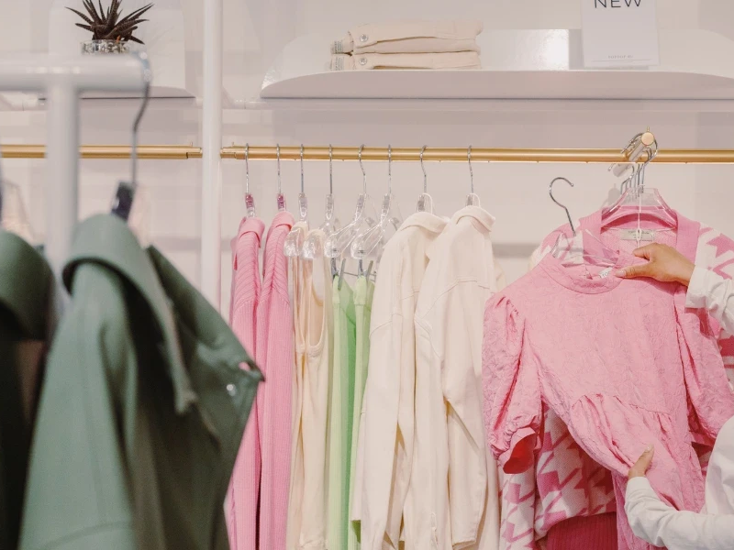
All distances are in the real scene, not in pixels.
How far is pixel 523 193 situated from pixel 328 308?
97 cm

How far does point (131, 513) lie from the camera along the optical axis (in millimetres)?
647

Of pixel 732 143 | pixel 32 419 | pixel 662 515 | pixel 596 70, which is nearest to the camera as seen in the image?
pixel 32 419

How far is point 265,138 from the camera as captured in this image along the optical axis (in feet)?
8.83

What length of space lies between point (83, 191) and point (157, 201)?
0.25 m

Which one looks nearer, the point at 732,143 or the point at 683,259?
the point at 683,259

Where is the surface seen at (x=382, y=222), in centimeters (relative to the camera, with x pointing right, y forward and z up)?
(4, 208, 13)

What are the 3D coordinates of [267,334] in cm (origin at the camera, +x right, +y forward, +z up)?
(-21, 187, -13)

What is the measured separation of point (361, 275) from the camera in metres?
2.01

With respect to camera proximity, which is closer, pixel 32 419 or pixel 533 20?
pixel 32 419

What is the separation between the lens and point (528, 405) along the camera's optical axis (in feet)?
5.49

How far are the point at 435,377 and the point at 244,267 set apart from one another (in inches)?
18.4

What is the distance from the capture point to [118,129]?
108 inches

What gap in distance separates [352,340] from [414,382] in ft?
0.65

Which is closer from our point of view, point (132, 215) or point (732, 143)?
point (132, 215)

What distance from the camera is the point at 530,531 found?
1.82m

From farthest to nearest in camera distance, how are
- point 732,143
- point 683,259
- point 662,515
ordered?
point 732,143 → point 683,259 → point 662,515

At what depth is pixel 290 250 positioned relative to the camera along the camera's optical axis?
1.92m

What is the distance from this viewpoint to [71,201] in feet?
2.80

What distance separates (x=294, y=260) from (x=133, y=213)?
1.05 metres

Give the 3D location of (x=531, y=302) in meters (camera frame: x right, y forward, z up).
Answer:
(0.34, 1.77, -0.06)

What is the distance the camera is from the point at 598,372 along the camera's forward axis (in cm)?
170

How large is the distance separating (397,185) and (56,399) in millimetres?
2057
